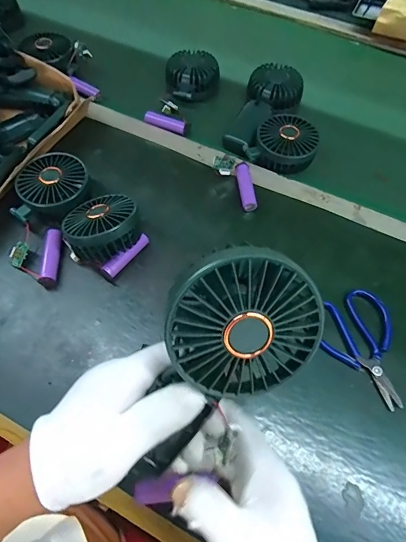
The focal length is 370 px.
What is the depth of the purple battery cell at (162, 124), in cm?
56.3
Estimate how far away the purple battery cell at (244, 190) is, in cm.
50.1
